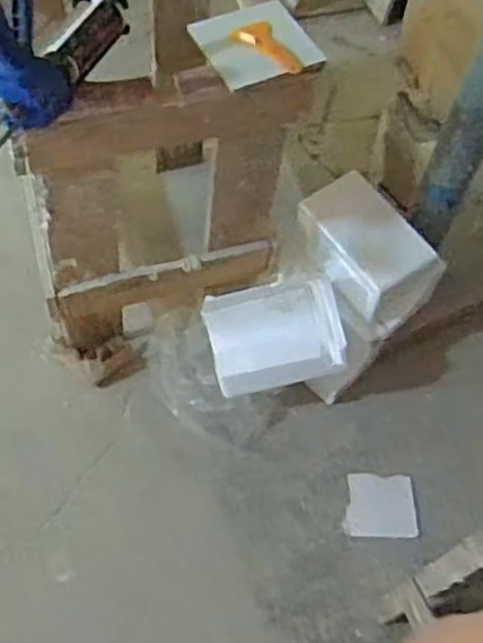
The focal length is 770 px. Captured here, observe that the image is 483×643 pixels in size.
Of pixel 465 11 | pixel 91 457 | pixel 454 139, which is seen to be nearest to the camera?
pixel 454 139

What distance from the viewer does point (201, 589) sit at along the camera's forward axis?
1.378 meters

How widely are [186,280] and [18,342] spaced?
417mm

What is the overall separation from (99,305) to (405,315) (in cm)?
58.2

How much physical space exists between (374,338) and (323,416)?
184 mm

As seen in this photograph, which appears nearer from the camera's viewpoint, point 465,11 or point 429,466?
point 429,466

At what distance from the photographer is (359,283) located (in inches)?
56.69

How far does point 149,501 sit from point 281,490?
0.804 feet

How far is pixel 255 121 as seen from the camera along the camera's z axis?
1.091 m

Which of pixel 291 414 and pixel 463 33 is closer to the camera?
pixel 291 414

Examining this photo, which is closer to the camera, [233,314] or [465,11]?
[233,314]

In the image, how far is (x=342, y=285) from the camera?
4.802 ft

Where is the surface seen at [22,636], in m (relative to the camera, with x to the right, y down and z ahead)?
(-0.359, 0.513, 1.286)

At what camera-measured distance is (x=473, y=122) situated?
1.288 metres

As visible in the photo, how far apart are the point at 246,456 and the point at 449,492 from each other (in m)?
0.375

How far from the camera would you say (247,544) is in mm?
1407

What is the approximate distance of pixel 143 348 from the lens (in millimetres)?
1506

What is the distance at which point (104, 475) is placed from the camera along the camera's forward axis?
145.7 centimetres

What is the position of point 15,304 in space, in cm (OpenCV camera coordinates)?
(-48.1, -3.8, 162.4)

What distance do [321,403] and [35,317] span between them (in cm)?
60.8

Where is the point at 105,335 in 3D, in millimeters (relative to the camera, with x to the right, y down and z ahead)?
(-265, 26, 1494)

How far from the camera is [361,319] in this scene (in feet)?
4.771

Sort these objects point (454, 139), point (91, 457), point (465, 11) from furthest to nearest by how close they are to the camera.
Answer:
point (465, 11) > point (91, 457) > point (454, 139)
